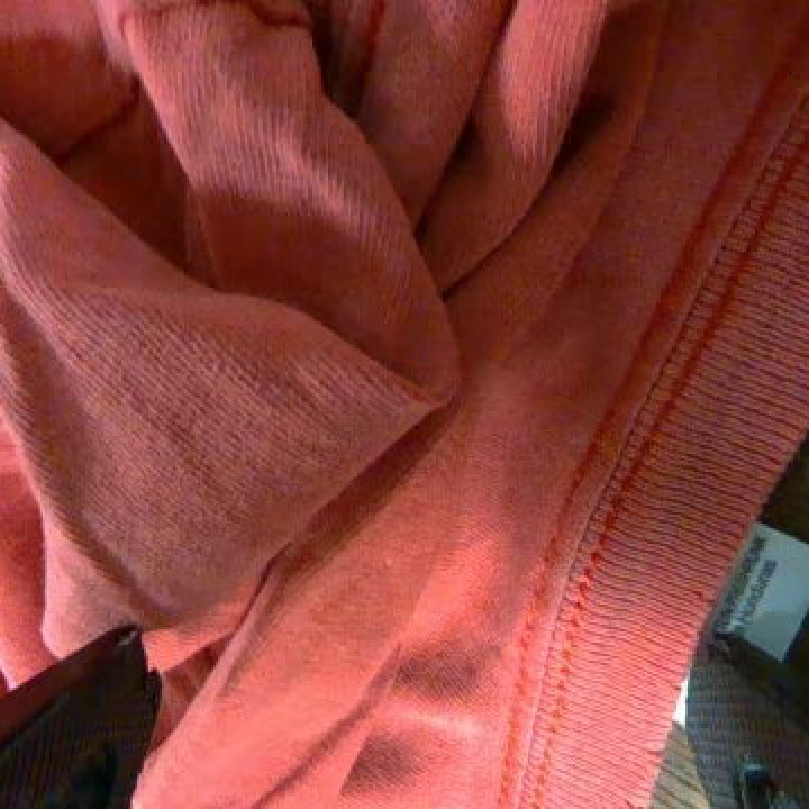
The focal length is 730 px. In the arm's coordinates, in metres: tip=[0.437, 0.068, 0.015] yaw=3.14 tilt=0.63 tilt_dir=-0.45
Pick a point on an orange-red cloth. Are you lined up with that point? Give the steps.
Orange-red cloth: at (286, 324)
Where the gripper would land if it went straight down: (498, 609)
Offset right in the picture ≈ -0.007 m
Offset up in the picture ≈ 0.045 m
Picture right, in the arm's axes = (cos(yaw), sin(yaw)) = (cos(3.14), sin(3.14)) = (-1.000, 0.002)
Picture up, in the arm's axes = (-sin(yaw), cos(yaw)) = (-0.002, -1.000)
Move = offset right × picture right + offset up × picture up = -0.007 × (-1.000, 0.002) + 0.045 × (-0.002, -1.000) = (0.007, -0.045) m
Goal = tip + move = (0.437, 0.068) + (0.007, -0.045) = (0.444, 0.023) m
Distance to move = √(0.007² + (-0.045)²) = 0.046 m
Lined up (within 0.02 m)? 0.046 ≥ 0.02, so no
